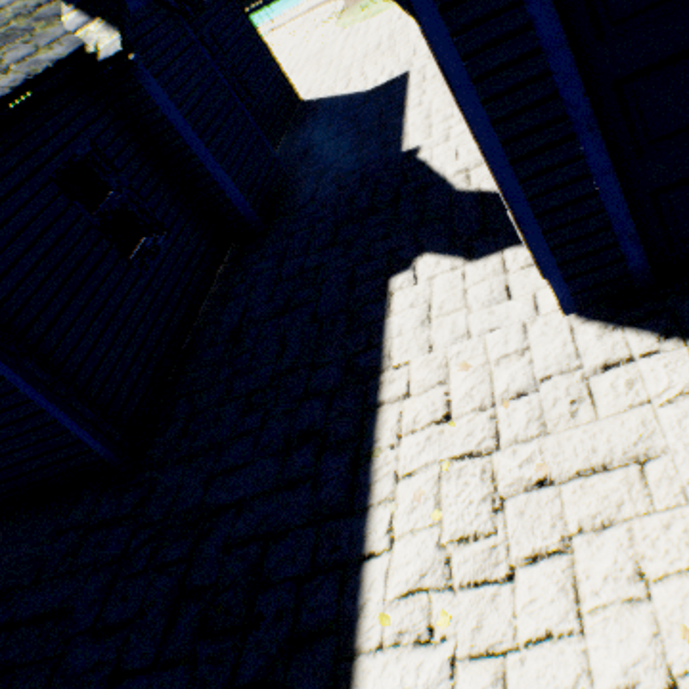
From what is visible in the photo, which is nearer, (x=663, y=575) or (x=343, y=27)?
(x=663, y=575)

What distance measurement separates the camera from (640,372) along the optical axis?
4237 millimetres

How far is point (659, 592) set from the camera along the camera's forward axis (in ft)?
11.0

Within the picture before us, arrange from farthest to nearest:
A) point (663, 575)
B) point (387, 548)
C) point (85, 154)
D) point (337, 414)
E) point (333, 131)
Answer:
point (333, 131), point (85, 154), point (337, 414), point (387, 548), point (663, 575)

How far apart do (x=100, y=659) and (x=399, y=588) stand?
8.36 feet

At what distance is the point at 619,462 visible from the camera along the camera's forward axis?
3.92 meters

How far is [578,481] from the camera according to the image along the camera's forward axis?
3997 millimetres

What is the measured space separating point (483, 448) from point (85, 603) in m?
3.68

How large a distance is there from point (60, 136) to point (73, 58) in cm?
114

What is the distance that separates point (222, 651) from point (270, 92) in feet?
36.9

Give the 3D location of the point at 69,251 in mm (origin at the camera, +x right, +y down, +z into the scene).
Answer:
(-3011, -1087, 7111)

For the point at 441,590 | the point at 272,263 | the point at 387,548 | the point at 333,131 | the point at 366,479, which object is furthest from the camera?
the point at 333,131

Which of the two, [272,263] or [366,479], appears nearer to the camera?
[366,479]

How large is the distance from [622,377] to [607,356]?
24cm

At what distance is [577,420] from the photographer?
4.29m

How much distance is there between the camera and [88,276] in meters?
7.26

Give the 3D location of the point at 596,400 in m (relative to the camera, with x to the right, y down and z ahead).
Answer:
(1.79, 0.39, 4.30)

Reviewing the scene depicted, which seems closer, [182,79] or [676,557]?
[676,557]

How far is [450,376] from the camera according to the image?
5.26 metres

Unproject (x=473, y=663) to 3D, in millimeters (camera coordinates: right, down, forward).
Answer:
(744, 1727, 3693)

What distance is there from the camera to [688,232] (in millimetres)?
4357

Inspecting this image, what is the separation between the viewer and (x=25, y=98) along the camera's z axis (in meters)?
6.51

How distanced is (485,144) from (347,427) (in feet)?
9.00
